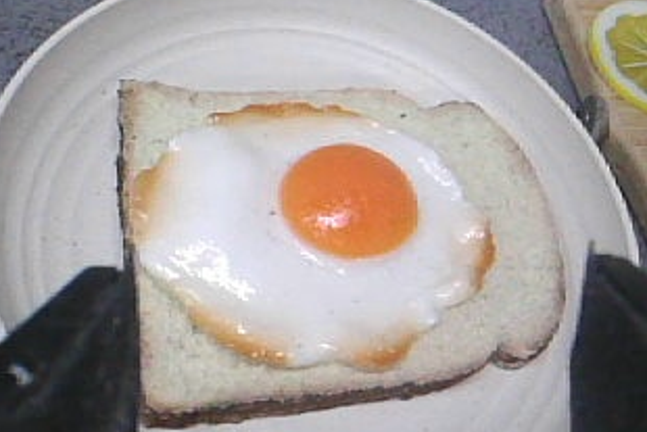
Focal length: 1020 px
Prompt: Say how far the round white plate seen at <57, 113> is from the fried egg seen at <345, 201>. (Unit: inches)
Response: about 3.7 inches

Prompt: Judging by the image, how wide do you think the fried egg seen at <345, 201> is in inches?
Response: about 3.5 inches

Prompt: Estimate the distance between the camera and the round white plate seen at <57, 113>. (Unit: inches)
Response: about 12.5 inches

